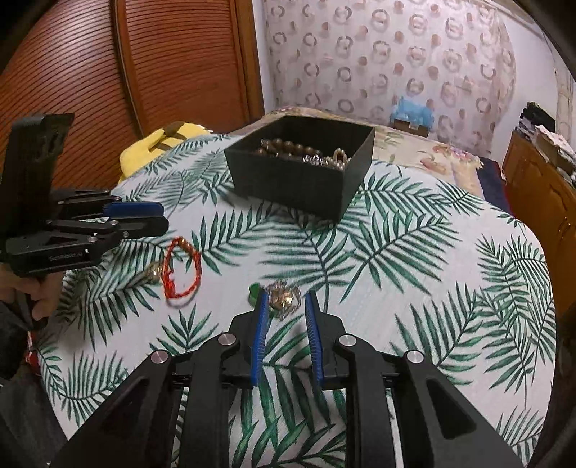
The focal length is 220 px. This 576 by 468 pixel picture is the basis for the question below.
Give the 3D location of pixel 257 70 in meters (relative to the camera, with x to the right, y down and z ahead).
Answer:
(-0.285, -1.697, 1.688)

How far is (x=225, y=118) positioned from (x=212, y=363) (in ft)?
4.36

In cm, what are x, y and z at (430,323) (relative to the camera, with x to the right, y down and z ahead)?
(10.3, 5.8, 12.8)

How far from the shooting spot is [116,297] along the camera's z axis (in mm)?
165

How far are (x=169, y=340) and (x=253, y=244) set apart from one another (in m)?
0.11

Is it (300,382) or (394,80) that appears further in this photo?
(394,80)

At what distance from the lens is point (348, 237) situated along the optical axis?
18.9cm

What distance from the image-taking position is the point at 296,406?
0.10 meters

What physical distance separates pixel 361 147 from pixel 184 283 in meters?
0.20

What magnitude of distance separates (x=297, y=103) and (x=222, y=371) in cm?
236.8

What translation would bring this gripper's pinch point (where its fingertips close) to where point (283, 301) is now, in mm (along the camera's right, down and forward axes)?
(-3, 5, 25)

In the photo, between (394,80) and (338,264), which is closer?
(338,264)

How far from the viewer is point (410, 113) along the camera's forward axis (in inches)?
55.86

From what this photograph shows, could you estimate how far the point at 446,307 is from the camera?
132 millimetres

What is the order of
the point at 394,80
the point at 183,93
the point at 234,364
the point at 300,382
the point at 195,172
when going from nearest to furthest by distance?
the point at 234,364, the point at 300,382, the point at 195,172, the point at 183,93, the point at 394,80

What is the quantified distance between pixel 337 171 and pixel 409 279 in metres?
0.10

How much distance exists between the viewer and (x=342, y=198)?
18.1 centimetres

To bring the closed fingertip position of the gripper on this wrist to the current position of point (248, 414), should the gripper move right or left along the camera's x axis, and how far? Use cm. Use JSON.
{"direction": "left", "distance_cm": 2.4}

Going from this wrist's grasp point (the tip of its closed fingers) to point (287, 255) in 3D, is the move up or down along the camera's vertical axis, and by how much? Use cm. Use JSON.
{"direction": "up", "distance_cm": 2.6}

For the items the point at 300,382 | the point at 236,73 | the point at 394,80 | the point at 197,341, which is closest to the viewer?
the point at 300,382

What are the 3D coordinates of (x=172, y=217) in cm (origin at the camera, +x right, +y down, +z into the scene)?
(-13.4, -3.0, 23.5)

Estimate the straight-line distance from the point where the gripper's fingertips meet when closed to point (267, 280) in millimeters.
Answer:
43

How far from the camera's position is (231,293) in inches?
6.42

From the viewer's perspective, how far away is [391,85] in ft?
4.56

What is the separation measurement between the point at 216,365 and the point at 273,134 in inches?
10.71

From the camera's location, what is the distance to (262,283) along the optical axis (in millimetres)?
167

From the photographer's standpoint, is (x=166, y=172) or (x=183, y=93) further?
(x=183, y=93)
